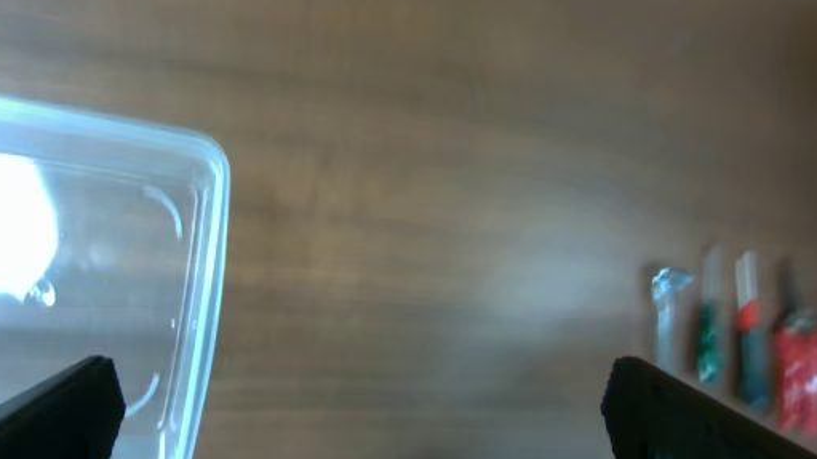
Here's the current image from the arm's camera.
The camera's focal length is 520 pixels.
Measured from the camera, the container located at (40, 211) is 32 centimeters away.
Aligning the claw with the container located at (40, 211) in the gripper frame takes 21 centimeters to the left and 8 centimeters down.
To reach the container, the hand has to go left.
